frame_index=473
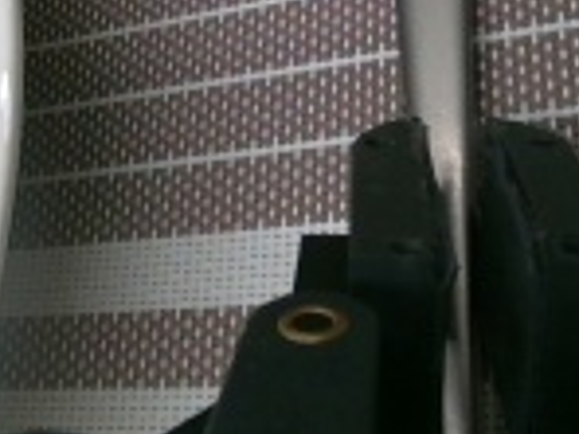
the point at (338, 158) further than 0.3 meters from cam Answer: No.
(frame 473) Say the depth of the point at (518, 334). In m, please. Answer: 0.076 meters, roughly.
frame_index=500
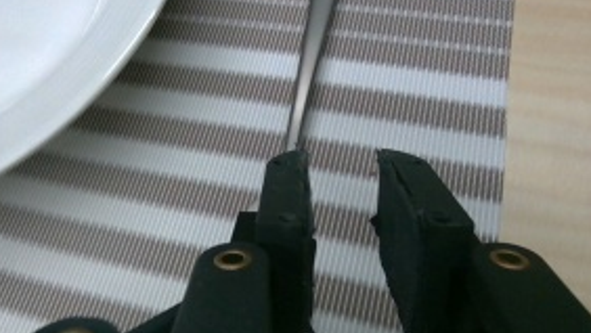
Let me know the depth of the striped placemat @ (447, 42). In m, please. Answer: It's roughly 0.169 meters from the lens.
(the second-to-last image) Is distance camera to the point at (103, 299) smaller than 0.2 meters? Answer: Yes.
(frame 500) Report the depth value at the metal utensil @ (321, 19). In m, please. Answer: 0.178 meters from the camera.
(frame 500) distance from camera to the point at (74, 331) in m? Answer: Looks like 0.062 meters.
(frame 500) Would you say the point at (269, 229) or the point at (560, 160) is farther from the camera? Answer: The point at (560, 160) is farther.
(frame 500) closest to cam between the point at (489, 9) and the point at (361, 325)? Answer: The point at (361, 325), I think.
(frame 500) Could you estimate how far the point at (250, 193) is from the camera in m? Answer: 0.158 meters from the camera.
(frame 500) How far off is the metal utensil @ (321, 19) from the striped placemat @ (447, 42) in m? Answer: Around 0.049 meters, point to point.
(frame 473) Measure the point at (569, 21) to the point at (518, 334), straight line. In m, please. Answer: My estimate is 0.056 meters.
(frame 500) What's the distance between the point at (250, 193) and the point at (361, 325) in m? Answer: Close to 0.056 meters.
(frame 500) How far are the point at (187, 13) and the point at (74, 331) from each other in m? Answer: Somewhere around 0.158 meters.
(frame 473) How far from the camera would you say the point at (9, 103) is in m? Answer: About 0.108 meters from the camera.
